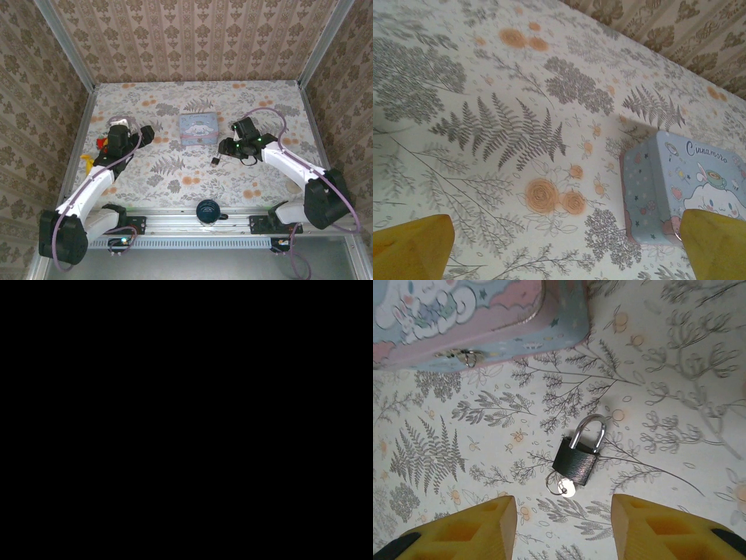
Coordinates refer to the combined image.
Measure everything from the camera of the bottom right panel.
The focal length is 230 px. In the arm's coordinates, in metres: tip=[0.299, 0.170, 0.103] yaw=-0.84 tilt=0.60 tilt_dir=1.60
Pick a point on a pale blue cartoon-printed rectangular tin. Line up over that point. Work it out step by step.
Pale blue cartoon-printed rectangular tin: at (478, 321)
Going straight down, the gripper lands at: (618, 458)
Error right in the image ≈ -0.059 m
Error up in the image ≈ 0.090 m
Image right, in the arm's axes = (cos(yaw), sin(yaw)) = (cos(-0.84), sin(-0.84)) = (0.667, -0.745)
Image up, in the arm's axes = (-sin(yaw), cos(yaw)) = (0.745, 0.667)
Move = error right × image right + error up × image up = -0.059 × (0.667, -0.745) + 0.090 × (0.745, 0.667) = (0.028, 0.104) m
New position = tip + move = (0.299, 0.170) + (0.028, 0.104) = (0.327, 0.274) m
Distance to move = √(0.028² + 0.104²) = 0.108 m
Lined up before moving (within 0.02 m)? 0.108 ≥ 0.02, so no
